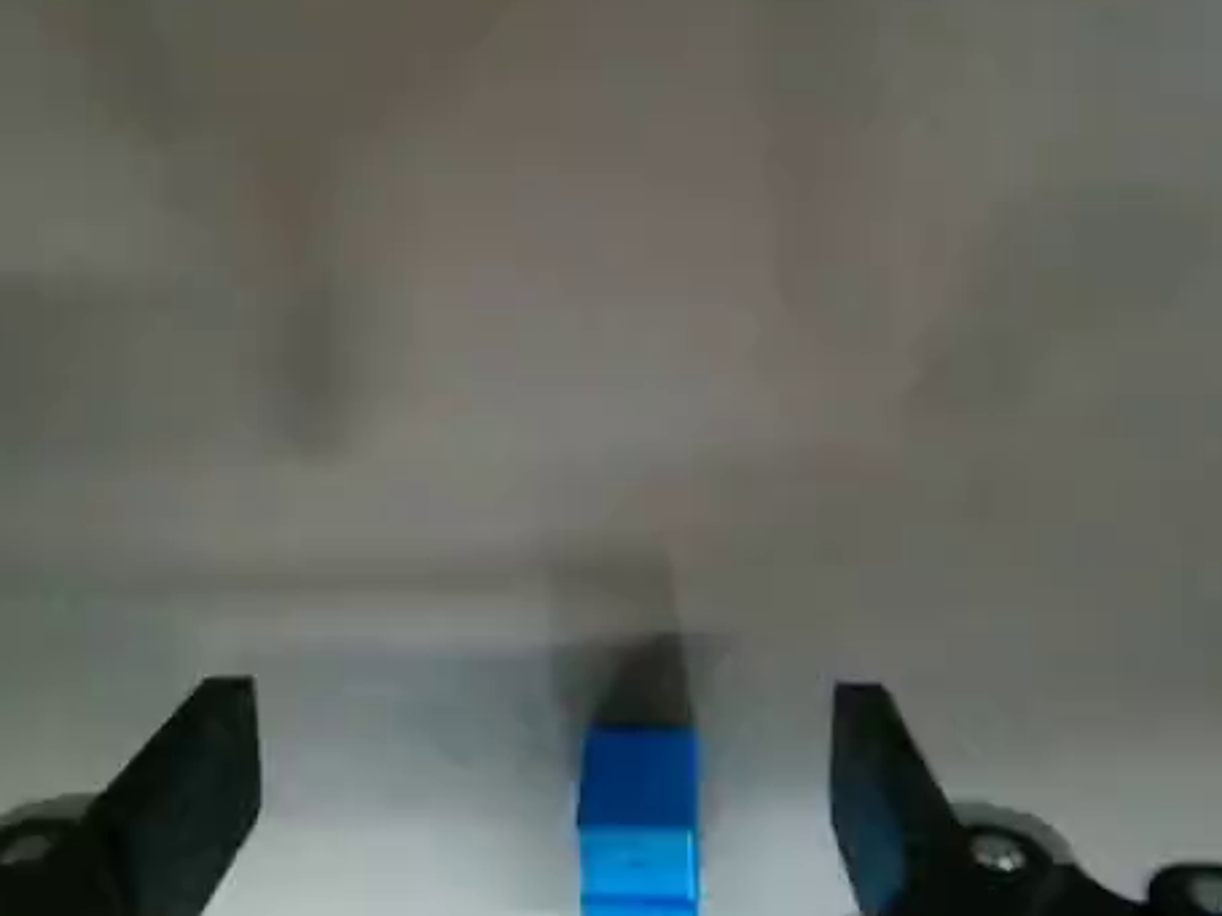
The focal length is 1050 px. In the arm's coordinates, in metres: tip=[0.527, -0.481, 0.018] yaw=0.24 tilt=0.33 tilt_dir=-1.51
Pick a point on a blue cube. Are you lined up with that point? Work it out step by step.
Blue cube: pixel (640, 850)
Where the gripper would land: (563, 631)
Gap right in the image ≈ 0.013 m
Gap up in the image ≈ -0.022 m
Image right, in the arm's axes = (cos(yaw), sin(yaw)) = (cos(0.24), sin(0.24)) = (0.971, 0.238)
Image up, in the arm's axes = (-sin(yaw), cos(yaw)) = (-0.238, 0.971)
Move = gap right * image right + gap up * image up = 0.013 * (0.971, 0.238) + (-0.022) * (-0.238, 0.971) = (0.018, -0.018) m
Goal = tip + move = (0.527, -0.481) + (0.018, -0.018) = (0.545, -0.499) m
Distance to move = sqrt(0.018^2 + (-0.018)^2) = 0.025 m
Lined up (within 0.02 m)? 0.025 >= 0.02, so no
